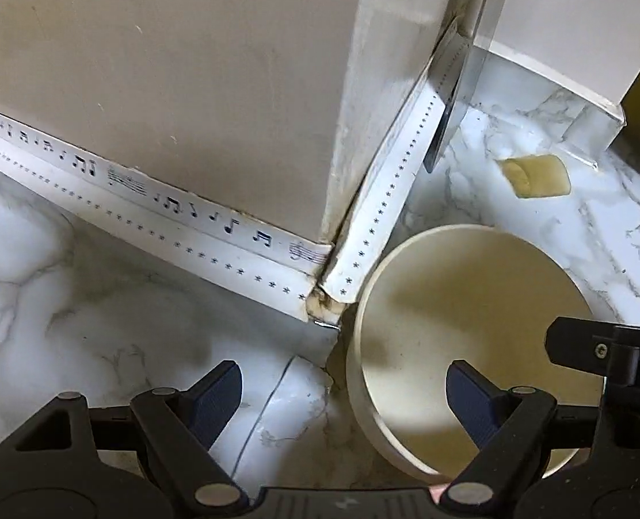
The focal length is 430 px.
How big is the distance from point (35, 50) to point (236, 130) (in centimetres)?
9.2

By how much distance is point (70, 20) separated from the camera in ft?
0.335

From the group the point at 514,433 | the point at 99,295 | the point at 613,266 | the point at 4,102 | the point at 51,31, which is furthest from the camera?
the point at 613,266

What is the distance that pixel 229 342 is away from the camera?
20.5 centimetres

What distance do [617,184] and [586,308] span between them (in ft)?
0.703

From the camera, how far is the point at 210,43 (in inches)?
3.69

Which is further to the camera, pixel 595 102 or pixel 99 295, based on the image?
pixel 595 102

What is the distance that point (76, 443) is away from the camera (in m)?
0.071

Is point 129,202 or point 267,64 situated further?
point 129,202

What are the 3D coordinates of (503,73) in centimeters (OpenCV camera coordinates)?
(13.9, -14.4, 28.7)

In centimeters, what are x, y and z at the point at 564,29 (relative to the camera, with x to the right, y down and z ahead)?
(17.4, -16.8, 24.2)

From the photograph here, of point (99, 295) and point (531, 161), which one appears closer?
point (99, 295)

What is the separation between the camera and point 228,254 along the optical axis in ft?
0.541

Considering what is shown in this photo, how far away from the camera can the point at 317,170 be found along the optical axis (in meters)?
0.119

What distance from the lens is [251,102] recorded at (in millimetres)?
106

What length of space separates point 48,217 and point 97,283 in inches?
2.45

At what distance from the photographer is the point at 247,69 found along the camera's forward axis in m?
0.097

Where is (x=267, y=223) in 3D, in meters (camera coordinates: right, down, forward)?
(-0.019, -0.013, 0.152)

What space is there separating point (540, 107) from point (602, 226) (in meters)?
0.106

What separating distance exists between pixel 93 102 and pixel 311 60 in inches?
3.62

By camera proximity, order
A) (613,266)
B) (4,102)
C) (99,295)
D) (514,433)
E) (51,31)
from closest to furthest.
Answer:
(514,433) < (51,31) < (4,102) < (99,295) < (613,266)

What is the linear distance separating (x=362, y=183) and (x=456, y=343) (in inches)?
3.33

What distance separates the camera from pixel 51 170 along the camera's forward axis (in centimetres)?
17.9
